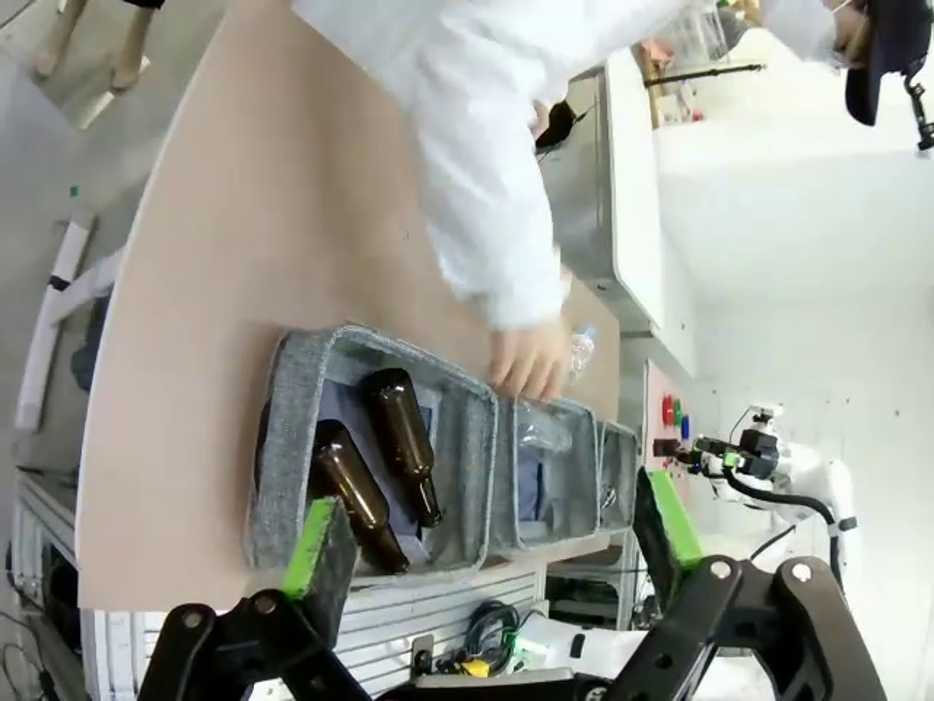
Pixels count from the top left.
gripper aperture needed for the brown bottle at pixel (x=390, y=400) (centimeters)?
5.1 cm.
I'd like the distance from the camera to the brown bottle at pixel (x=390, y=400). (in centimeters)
52.9 cm.
